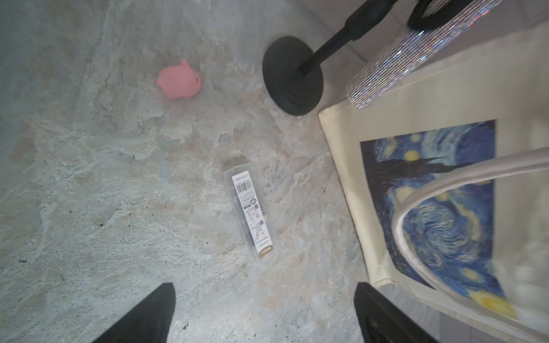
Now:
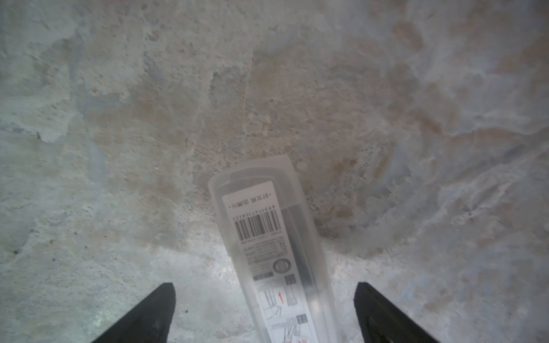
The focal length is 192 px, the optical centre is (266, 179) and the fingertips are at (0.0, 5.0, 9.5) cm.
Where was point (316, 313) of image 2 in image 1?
[266, 220]
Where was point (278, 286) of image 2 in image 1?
[252, 210]
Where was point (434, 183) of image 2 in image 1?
[292, 173]
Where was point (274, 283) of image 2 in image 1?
[251, 209]
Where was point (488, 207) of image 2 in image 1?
[307, 180]
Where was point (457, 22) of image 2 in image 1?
[288, 126]
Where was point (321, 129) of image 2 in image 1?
[257, 155]
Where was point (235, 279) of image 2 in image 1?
[230, 220]
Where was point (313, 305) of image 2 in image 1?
[265, 217]
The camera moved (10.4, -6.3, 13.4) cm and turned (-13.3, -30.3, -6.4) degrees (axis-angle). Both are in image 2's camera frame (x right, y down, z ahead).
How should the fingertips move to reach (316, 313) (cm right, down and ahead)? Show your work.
Match in image 1: (266, 220)
Lens distortion: small
Corrected for the turn = (266, 220) rotated by (13.3, 30.3, 6.4) degrees = (374, 183)
Parallax in y = 183 - 313 = -130 px
Pixels from centre = 183 - 179 = 4 px
Depth = (focal length * move down - pixels from centre * move ahead) / parallax = (192 * (-6.3) - 4 * 13.4) / (-130) = (-1209.6 - 53.6) / (-130) = -1263.2 / (-130) = 9.7 cm
Right of the camera: about 2.6 cm
Down from the camera: about 6.3 cm
Offset = (right, down, depth) - fingertips = (2.6, 6.3, 9.7) - (0.0, 5.0, 9.5) = (2.6, 1.3, 0.2) cm
Would closing now pinch that exact spot? maybe
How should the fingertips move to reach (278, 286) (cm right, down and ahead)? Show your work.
Match in image 1: (252, 210)
Lens distortion: small
Corrected for the turn = (252, 210) rotated by (13.3, 30.3, 6.4) degrees = (359, 169)
Parallax in y = 169 - 286 = -117 px
Pixels from centre = 169 - 179 = -10 px
Depth = (focal length * move down - pixels from centre * move ahead) / parallax = (192 * (-6.3) - (-10) * 13.4) / (-117) = (-1209.6 - (-134)) / (-117) = -1075.6 / (-117) = 9.2 cm
Right of the camera: about 0.6 cm
Down from the camera: about 4.8 cm
Offset = (right, down, depth) - fingertips = (0.6, 4.8, 9.2) - (0.0, 5.0, 9.5) = (0.6, -0.2, -0.3) cm
Would closing now pinch that exact spot? yes
